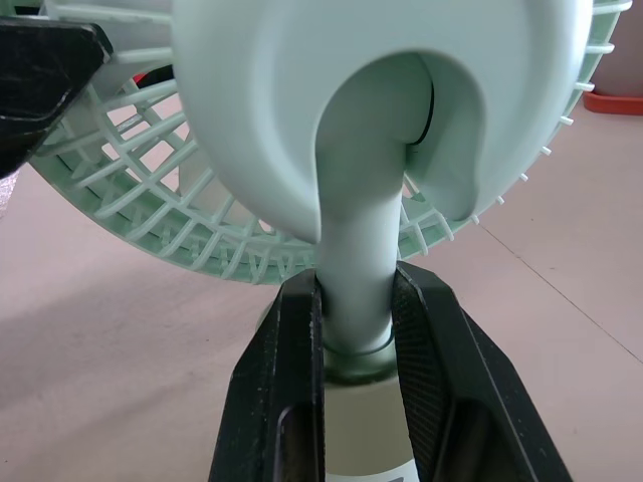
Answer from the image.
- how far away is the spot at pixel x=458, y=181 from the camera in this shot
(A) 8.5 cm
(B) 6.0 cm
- (B) 6.0 cm
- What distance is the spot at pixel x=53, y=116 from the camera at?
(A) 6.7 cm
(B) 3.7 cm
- (A) 6.7 cm
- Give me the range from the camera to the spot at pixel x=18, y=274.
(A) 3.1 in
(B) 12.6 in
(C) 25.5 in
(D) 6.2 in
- (B) 12.6 in
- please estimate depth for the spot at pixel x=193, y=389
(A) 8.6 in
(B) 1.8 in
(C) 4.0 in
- (A) 8.6 in
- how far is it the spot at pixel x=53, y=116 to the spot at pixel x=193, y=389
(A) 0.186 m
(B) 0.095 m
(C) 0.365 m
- (A) 0.186 m
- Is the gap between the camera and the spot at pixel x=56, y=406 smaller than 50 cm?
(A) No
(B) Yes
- (B) Yes
